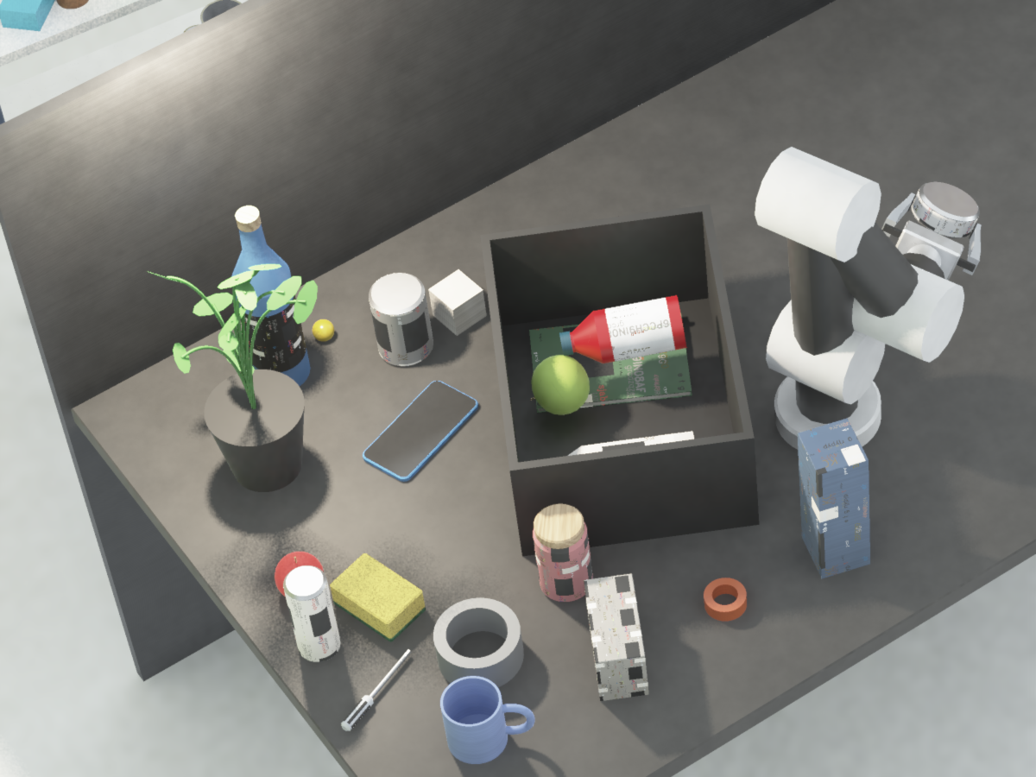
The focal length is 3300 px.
Q: From the camera's point of view, is the jar at x=562, y=552 more than 27 feet away?
A: no
Q: What distance separates the can at x=945, y=210 from the camera, in feet? Round it.
A: 14 feet
Q: Depth to the spot at pixel x=181, y=453, please. (Unit: feet) Round it.
A: 14 feet
Q: The ball at x=323, y=330 is how far from the camera, in feet? Round it.
A: 14 feet
Q: What is the distance between the camera and the bottle at x=278, y=325, in feet? Round it.
A: 14 feet
Q: How far does the spot at pixel x=308, y=735 lie from the point of view of this shot, in feet? Round it.
A: 16 feet
